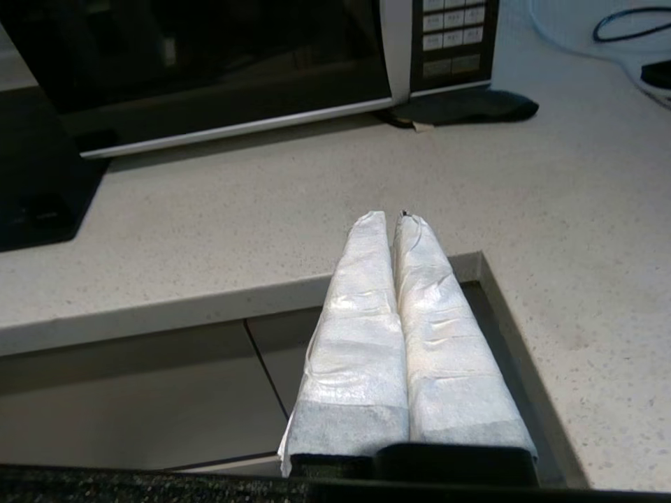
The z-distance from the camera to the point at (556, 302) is 0.332 m.
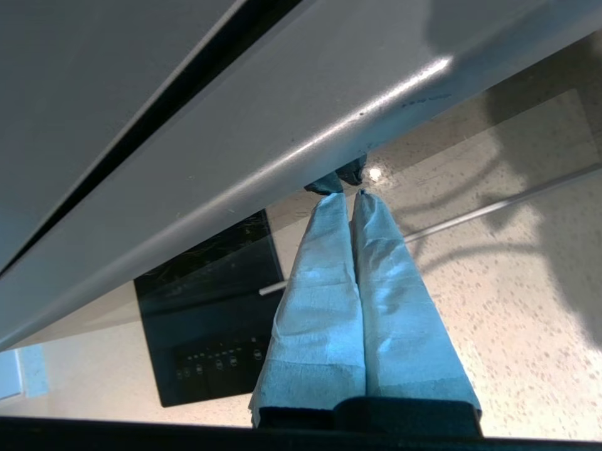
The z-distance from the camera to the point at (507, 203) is 0.316 m.
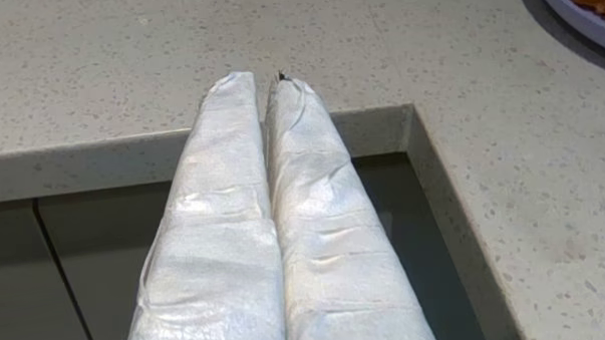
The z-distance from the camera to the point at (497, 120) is 0.348 m.
